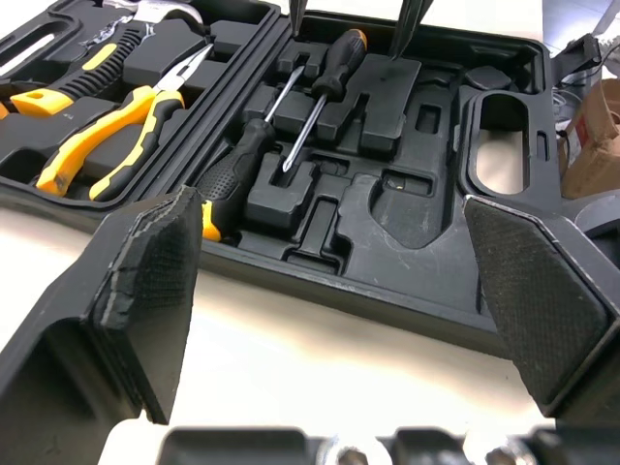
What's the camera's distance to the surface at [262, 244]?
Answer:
About 18.4 cm.
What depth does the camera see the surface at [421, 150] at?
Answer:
About 22.4 cm.
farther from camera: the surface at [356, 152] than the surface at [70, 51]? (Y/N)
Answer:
N.
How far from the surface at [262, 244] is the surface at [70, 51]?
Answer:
About 21.9 cm.
